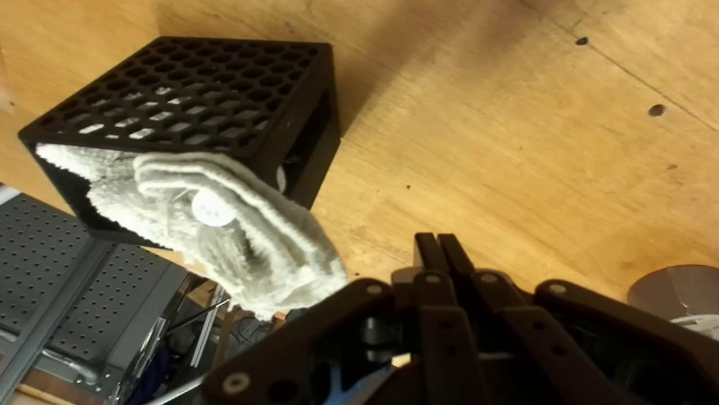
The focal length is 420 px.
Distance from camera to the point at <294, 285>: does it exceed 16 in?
no
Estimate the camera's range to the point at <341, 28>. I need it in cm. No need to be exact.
28 cm.
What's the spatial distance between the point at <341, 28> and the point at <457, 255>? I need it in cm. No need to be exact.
It comes to 19 cm.
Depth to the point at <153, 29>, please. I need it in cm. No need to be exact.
31 cm, roughly.
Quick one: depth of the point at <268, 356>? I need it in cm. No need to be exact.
About 9 cm from the camera.
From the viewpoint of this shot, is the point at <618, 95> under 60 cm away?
yes
